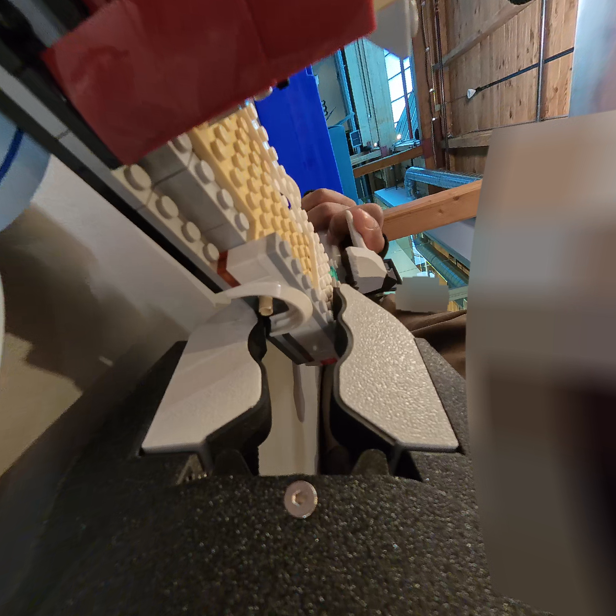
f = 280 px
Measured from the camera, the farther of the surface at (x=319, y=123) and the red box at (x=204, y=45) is the surface at (x=319, y=123).
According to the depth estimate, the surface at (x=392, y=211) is 71.9 in from the camera.
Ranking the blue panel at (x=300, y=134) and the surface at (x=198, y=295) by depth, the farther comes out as the blue panel at (x=300, y=134).
